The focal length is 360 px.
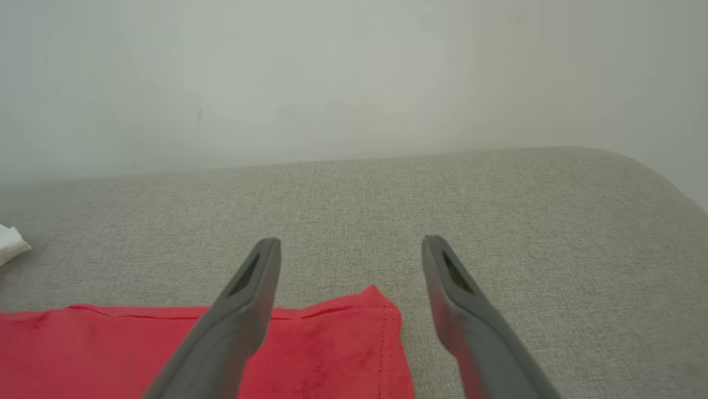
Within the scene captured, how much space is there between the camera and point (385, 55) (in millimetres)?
435

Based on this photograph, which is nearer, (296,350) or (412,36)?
(296,350)

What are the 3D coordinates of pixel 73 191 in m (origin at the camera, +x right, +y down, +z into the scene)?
(-0.263, -0.007, 0.333)

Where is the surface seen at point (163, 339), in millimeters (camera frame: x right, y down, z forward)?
(-102, 74, 183)

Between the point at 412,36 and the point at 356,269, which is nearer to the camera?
the point at 356,269

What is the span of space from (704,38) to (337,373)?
0.580 m

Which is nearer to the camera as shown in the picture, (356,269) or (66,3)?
(356,269)

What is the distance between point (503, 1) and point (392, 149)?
0.688 ft

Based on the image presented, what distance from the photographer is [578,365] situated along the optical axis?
0.166 meters

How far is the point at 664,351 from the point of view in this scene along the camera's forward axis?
17.1 centimetres

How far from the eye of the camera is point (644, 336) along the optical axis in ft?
0.583

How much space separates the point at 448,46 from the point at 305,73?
0.173 meters

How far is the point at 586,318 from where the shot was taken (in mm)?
188

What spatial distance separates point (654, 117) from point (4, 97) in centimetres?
85.8

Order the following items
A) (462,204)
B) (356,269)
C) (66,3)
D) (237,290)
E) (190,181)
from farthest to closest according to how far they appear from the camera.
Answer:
1. (66,3)
2. (190,181)
3. (462,204)
4. (356,269)
5. (237,290)

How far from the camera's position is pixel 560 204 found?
10.80 inches

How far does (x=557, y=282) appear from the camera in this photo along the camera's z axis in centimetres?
21.0

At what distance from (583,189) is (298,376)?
0.271m

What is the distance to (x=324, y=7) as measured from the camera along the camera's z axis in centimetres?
40.9

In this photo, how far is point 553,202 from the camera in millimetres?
278

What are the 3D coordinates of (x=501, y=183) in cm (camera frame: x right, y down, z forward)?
(12.6, -1.4, 30.1)

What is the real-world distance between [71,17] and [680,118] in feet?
2.541

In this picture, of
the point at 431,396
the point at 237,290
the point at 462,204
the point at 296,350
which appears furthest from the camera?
the point at 462,204
